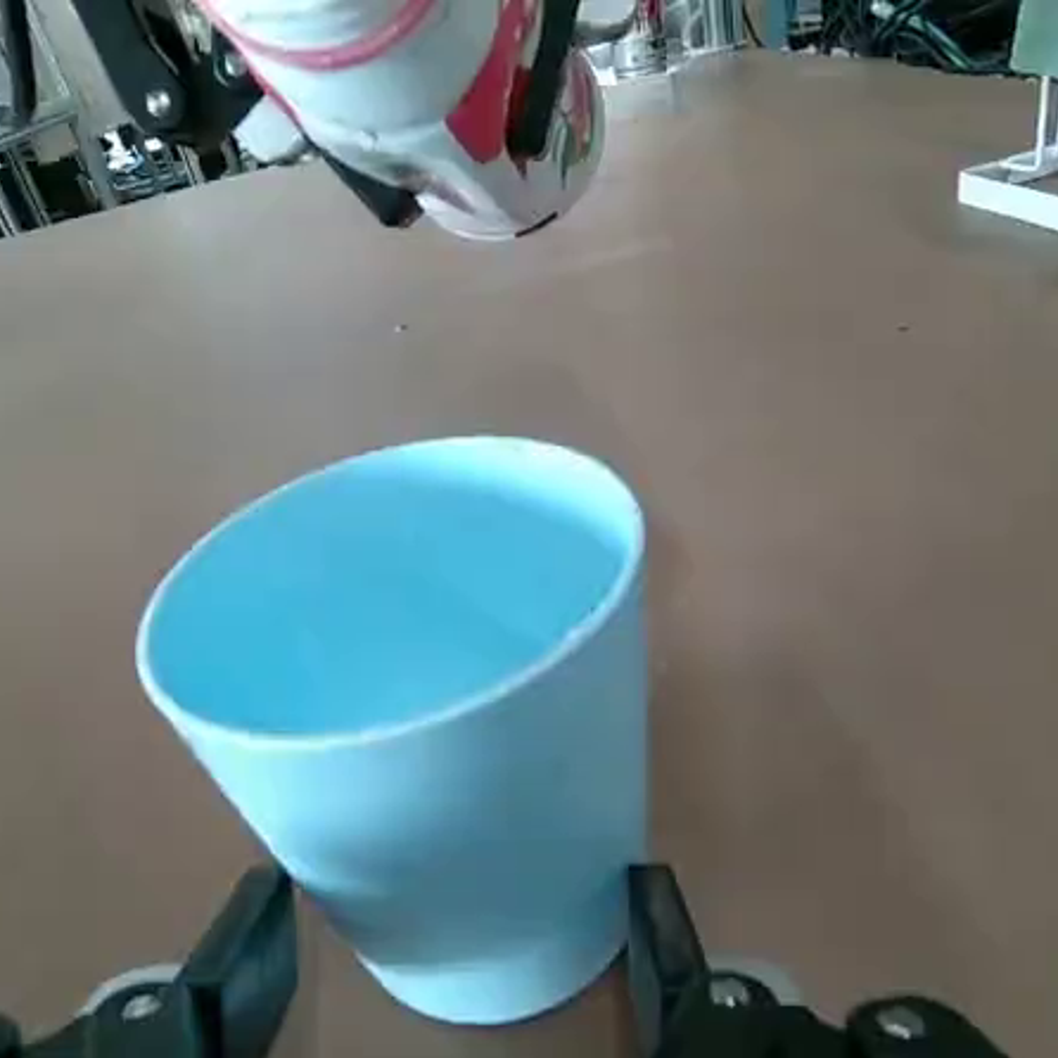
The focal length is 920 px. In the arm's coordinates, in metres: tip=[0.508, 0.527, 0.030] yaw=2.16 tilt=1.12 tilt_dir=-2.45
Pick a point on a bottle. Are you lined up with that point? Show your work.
Bottle: pixel (432, 107)
Going straight down, the gripper lands at: (499, 981)
Gap right in the image: about 0.012 m (as if seen from straight overhead; perspective puts the point's pixel left of the landing spot)
Gap up in the image: about 0.112 m
Image right, in the arm's axes = (cos(yaw), sin(yaw)) = (cos(2.16), sin(2.16)) = (-0.556, 0.831)
Image up, in the arm's axes = (-sin(yaw), cos(yaw)) = (-0.831, -0.556)
Move = gap right * image right + gap up * image up = 0.012 * (-0.556, 0.831) + 0.112 * (-0.831, -0.556) = (-0.100, -0.052) m
Target = tip + move = (0.508, 0.527) + (-0.100, -0.052) = (0.408, 0.475) m
Distance to move = sqrt((-0.100)^2 + (-0.052)^2) = 0.113 m
Lined up (within 0.02 m)? 0.113 >= 0.02, so no
